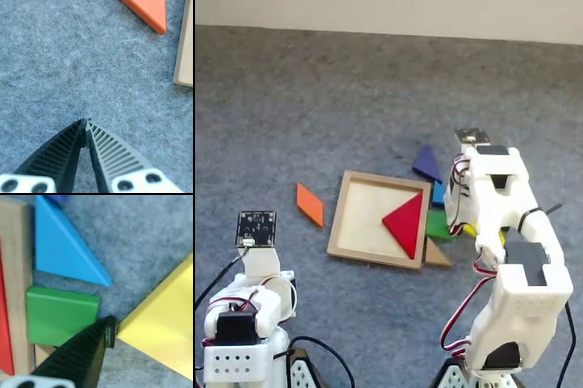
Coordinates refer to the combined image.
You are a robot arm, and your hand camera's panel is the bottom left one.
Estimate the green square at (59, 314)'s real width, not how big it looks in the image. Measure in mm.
34 mm.
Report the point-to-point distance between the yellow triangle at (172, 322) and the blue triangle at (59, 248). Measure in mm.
64 mm.
